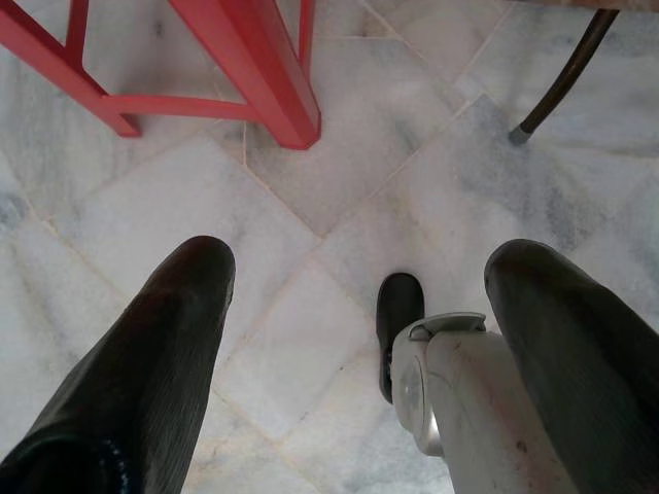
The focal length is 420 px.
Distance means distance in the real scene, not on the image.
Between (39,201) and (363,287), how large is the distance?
0.54 m

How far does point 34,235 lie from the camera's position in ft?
2.22

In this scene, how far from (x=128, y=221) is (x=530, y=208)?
62.7 cm

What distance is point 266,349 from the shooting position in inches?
25.18

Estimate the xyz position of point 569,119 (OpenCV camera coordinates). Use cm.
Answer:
(36.8, -19.1, 61.8)

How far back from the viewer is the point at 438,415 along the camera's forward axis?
0.24 metres

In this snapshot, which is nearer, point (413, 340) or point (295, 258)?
point (413, 340)

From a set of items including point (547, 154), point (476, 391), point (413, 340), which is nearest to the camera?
point (476, 391)

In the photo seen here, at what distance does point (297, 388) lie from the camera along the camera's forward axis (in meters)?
0.63

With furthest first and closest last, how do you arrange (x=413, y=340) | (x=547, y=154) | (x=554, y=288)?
(x=547, y=154)
(x=413, y=340)
(x=554, y=288)

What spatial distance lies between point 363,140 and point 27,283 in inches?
23.20

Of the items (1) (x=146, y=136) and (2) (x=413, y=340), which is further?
(1) (x=146, y=136)

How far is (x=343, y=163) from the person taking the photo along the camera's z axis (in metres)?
0.64

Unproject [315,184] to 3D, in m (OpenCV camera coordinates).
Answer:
(-0.017, -0.095, 0.642)

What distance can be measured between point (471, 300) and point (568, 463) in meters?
0.57

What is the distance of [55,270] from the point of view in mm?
671

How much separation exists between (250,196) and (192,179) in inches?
3.86

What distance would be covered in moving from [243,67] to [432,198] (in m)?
0.35

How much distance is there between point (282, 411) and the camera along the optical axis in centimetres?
63.6

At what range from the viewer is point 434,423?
0.28m

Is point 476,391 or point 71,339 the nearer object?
point 476,391

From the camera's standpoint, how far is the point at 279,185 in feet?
2.12

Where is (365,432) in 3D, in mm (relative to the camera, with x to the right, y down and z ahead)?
(58, 283, 625)
